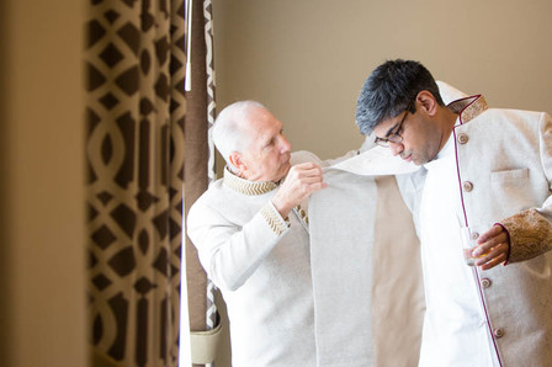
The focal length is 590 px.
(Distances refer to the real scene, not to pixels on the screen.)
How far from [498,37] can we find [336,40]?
0.77 m

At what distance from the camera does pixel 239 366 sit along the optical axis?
73.4 inches

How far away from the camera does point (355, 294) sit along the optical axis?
1822mm

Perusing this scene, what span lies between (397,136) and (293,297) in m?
0.59

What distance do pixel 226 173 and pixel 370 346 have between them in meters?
0.72

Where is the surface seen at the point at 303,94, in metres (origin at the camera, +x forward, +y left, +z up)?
(2.77, -0.13, 0.42)

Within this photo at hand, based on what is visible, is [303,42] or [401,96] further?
[303,42]

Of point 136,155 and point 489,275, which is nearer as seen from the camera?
point 136,155

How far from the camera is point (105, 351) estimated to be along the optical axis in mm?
853

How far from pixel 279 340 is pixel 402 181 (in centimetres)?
64

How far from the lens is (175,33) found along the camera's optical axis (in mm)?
1047

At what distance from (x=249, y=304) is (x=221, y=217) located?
288 mm

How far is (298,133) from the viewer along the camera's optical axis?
2.78m

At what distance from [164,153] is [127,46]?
0.59 feet

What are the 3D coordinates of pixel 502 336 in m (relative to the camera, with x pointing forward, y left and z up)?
(1.52, -0.59, -0.40)

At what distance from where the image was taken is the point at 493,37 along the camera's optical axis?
275cm

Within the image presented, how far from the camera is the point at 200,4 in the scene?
91.4 inches

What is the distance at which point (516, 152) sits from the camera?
1559 mm

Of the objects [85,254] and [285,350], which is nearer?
[85,254]

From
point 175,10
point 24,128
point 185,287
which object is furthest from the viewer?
point 185,287

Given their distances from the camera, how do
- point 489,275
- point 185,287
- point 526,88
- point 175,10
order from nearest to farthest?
point 175,10 < point 489,275 < point 185,287 < point 526,88

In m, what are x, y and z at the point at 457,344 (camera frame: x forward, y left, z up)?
(1.66, -0.52, -0.46)

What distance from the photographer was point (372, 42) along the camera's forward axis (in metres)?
2.75
